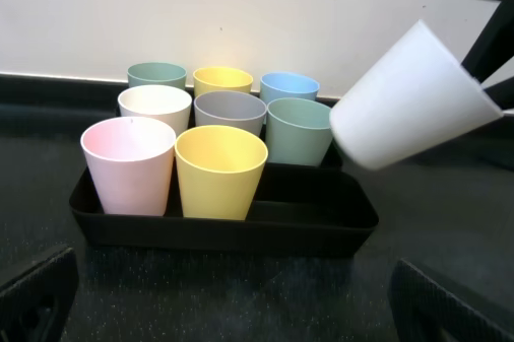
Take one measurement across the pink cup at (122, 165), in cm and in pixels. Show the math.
Actual span ≈ 6.6 cm
Edges: (86, 164), (172, 167)
Span in the image = √((172 − 86)² + (167 − 164)²) = 86 px
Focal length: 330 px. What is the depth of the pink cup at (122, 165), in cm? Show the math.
Depth = focal length × actual span / span in the image = 330 × 6.6 / 86 = 25.3 cm
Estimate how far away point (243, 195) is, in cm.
25.8
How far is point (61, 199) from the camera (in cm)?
33.2
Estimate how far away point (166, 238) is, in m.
0.273
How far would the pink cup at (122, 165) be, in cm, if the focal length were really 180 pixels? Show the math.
Depth = focal length × actual span / span in the image = 180 × 6.6 / 86 = 13.8 cm
